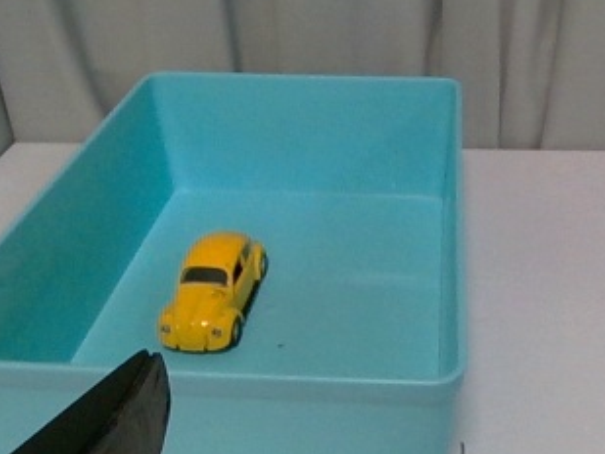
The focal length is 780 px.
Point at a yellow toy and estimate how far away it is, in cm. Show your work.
Pixel: (228, 265)
Endpoints: (190, 351), (237, 233)
Apparent size = √((237 - 190)² + (351 - 233)²) = 127 px
Real size ≈ 7.9 cm
Distance from the camera = focal length · real size / apparent size = 780 · 7.9 / 127 = 48.5 cm
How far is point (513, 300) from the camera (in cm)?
51.8
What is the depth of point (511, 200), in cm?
63.8
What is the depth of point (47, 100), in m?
0.661
